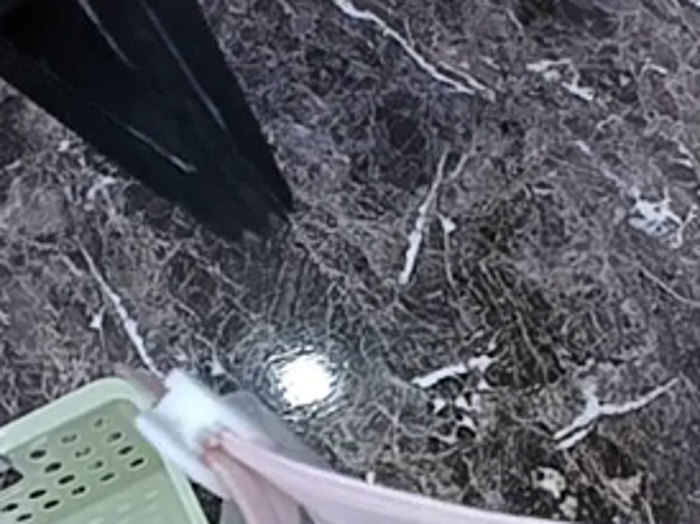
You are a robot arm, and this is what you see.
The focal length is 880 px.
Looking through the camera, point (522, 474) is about 0.387 metres away.
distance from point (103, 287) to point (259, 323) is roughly 0.088 metres
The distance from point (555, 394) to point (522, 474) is 0.043 metres.
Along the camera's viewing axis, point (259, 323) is 0.434 metres out.
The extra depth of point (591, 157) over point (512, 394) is 0.066 metres.
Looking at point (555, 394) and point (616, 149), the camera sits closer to point (555, 394).
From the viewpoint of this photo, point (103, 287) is 0.450 metres away.
